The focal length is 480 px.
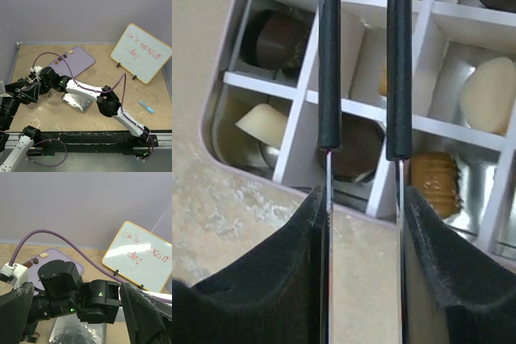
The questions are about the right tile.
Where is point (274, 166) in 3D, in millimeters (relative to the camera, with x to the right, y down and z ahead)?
(-33, -3, 231)

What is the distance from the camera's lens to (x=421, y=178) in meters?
0.215

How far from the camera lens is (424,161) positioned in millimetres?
215

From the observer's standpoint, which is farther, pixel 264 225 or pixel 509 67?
pixel 264 225

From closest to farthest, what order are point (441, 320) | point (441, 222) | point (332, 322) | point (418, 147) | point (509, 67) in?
point (441, 320), point (441, 222), point (509, 67), point (418, 147), point (332, 322)

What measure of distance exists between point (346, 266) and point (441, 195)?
7.2cm

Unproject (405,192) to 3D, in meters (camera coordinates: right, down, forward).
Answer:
(0.018, 0.006, 0.133)

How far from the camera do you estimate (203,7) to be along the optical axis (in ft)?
0.974

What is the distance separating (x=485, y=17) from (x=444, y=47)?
0.048 meters

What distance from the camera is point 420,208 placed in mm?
120

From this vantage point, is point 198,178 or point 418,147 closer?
point 418,147

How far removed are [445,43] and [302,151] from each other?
87mm

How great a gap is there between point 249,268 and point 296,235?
1.8cm

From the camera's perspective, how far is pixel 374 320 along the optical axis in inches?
9.74

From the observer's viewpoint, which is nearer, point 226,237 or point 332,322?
point 332,322

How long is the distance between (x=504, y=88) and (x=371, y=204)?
2.87 inches

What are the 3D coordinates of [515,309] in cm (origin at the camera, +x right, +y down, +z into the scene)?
(1.3, 1.1, 3.7)

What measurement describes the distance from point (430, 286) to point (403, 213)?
0.152ft

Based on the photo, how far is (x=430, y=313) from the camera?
61 millimetres

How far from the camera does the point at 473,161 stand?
213mm

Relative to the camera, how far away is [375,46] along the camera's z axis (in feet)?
0.807

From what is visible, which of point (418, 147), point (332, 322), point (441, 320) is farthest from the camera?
point (332, 322)

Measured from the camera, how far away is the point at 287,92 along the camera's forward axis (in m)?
0.212
